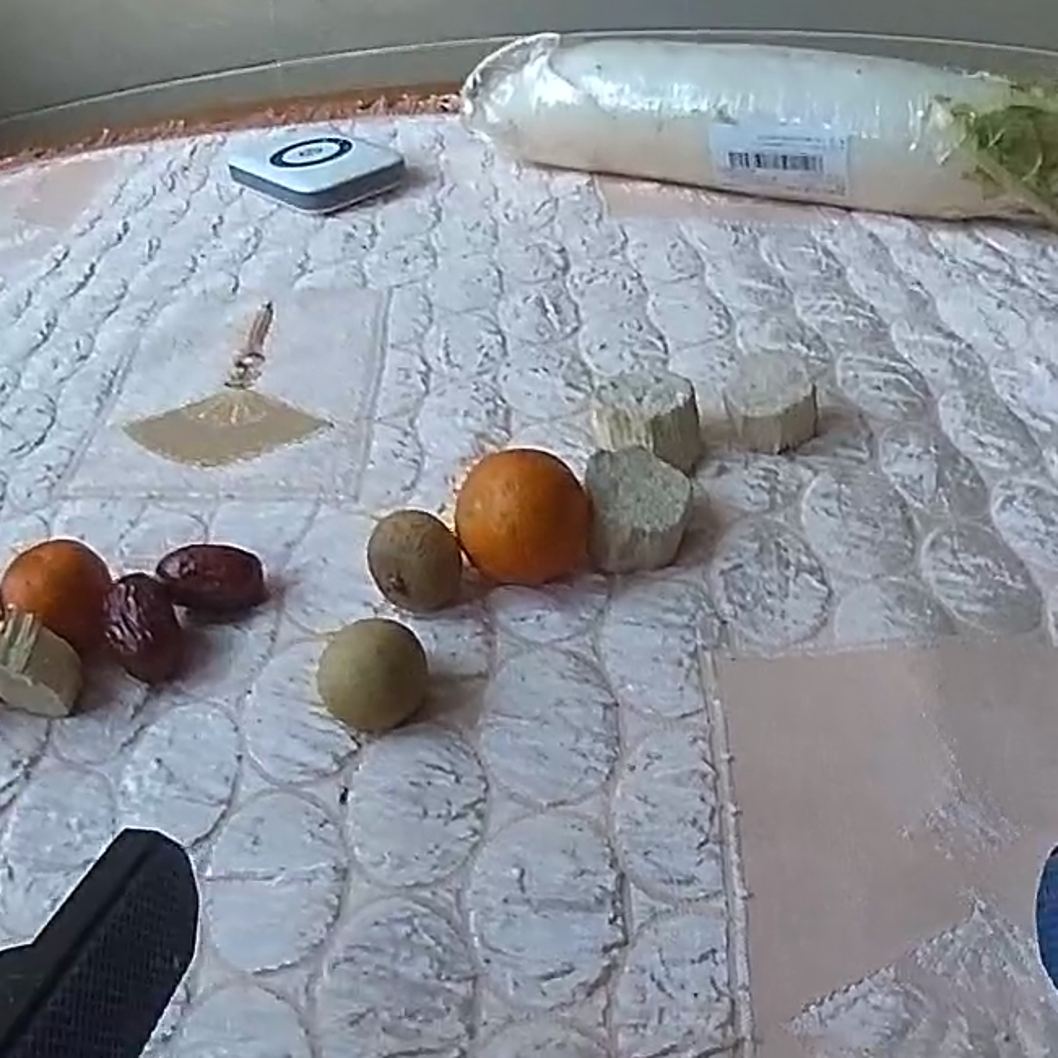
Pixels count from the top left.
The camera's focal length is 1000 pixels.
- If the picture were flipped upside down, would the kiwi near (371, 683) be above the small orange near (525, 514)?
- yes
- Seen from the reverse side of a transparent slide of this photo, which side of the kiwi is the white chunk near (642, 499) on: right or left?
- left
- Suppose the photo is turned upside down. Does the white chunk end up nearer the top than the kiwi?
- no
- Poking the white chunk so it drifts away from the kiwi: right or left side, as the camera sees it?
- left
